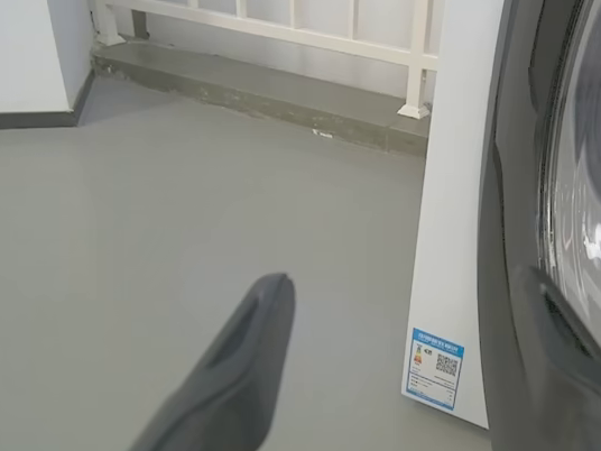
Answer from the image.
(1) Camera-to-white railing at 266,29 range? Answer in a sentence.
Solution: The range from the camera to the white railing at 266,29 is 4.4 ft.
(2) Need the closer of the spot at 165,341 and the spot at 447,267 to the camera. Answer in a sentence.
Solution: Between the spot at 165,341 and the spot at 447,267, the one more in the foreground is the spot at 447,267.
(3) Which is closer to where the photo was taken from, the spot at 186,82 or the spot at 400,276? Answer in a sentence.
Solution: Looking at the spot at 186,82 and the spot at 400,276, what sits nearer the lens is the spot at 400,276.
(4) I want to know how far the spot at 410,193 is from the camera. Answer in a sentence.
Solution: The spot at 410,193 is at a depth of 3.7 ft.
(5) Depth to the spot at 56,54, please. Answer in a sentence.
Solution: The photo places the spot at 56,54 at a depth of 4.5 ft.
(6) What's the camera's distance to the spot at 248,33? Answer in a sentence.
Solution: Relative to the camera, the spot at 248,33 sits at a depth of 4.6 ft.
